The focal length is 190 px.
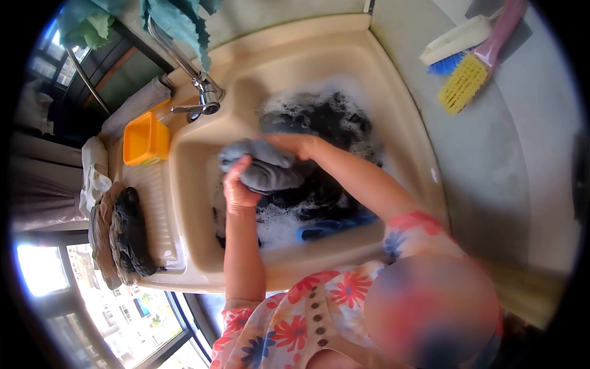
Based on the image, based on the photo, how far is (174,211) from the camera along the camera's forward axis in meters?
0.397

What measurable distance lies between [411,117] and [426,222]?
25.4cm

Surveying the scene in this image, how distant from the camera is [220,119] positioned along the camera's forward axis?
40.2 cm

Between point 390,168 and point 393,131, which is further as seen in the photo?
point 390,168

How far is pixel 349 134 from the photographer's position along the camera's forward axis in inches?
19.29

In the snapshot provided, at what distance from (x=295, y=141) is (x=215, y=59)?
0.337 meters

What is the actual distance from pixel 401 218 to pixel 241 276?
289mm

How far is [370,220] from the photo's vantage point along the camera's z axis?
0.461m

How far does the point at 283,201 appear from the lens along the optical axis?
0.477 m

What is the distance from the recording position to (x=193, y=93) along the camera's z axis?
0.455m

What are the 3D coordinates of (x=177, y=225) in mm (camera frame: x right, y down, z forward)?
(-297, 117, 389)

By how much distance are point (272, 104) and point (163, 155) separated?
341 mm

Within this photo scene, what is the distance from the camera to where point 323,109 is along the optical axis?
0.505 metres

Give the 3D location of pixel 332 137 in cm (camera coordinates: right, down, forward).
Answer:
(9.3, -11.0, 49.8)

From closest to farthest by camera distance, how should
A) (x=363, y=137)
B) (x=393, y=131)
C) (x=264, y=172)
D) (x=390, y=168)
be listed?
(x=264, y=172) → (x=393, y=131) → (x=390, y=168) → (x=363, y=137)

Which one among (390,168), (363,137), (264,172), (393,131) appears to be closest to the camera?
(264,172)

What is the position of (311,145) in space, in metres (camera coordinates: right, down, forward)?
(0.024, -0.062, 0.351)

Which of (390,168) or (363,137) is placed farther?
(363,137)

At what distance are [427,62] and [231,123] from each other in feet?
1.340

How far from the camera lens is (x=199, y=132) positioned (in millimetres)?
400

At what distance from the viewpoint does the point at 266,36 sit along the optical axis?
1.295 feet

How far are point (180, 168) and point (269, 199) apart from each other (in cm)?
24.7
